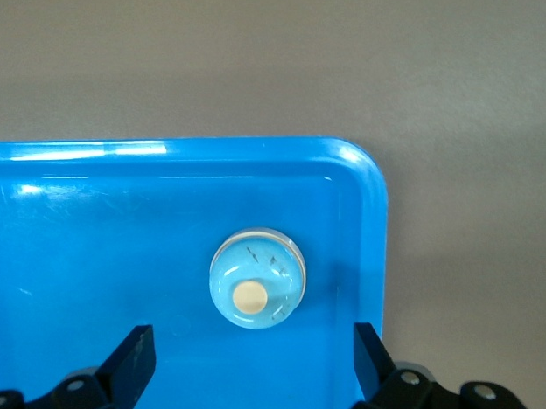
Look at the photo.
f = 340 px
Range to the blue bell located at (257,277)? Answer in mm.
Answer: Maybe 195 millimetres.
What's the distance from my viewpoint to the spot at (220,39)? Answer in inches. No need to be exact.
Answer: 9 inches or so.
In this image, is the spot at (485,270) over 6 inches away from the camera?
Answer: Yes
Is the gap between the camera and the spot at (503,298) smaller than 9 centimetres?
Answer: No
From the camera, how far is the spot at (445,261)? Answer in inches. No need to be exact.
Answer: It's roughly 9 inches from the lens.
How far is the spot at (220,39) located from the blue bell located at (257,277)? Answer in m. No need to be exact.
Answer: 0.15 metres
